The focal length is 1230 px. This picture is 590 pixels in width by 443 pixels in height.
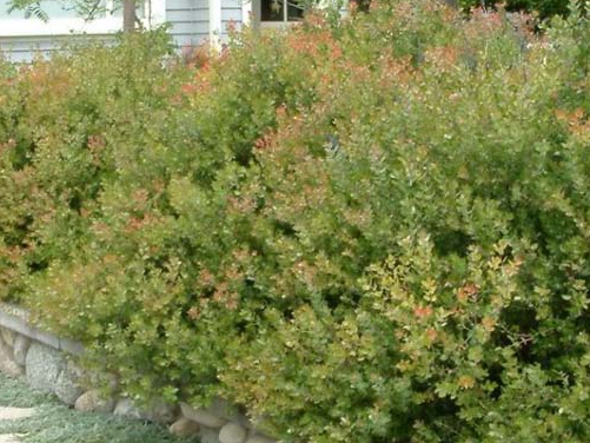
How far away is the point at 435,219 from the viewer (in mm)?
3877

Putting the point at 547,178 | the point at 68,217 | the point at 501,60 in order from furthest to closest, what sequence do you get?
the point at 68,217, the point at 501,60, the point at 547,178

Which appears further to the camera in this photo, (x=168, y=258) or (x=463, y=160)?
(x=168, y=258)

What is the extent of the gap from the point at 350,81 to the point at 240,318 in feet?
3.26

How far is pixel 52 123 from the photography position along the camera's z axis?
6.52 metres

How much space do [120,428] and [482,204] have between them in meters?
2.17

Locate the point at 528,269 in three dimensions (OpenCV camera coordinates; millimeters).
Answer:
(703, 144, 3700)

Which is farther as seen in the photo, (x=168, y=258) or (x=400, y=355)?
(x=168, y=258)

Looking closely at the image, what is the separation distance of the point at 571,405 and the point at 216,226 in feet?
5.93

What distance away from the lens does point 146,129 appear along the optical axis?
5.68m

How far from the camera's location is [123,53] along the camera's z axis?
700 cm

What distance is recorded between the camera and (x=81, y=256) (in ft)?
19.3

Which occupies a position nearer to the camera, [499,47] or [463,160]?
[463,160]

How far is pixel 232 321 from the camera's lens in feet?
15.0

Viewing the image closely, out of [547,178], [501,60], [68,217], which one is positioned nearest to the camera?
[547,178]

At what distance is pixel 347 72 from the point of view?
196 inches

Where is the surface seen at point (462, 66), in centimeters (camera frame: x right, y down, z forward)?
(61, -57, 450)

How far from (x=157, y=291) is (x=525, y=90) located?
5.49 ft

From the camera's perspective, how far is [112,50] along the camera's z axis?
7255mm

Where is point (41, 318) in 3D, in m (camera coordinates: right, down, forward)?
(-1.11, 0.43, 5.46)

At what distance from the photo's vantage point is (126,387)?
4.90 m

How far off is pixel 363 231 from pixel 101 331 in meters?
1.51

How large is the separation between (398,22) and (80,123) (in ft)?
5.66
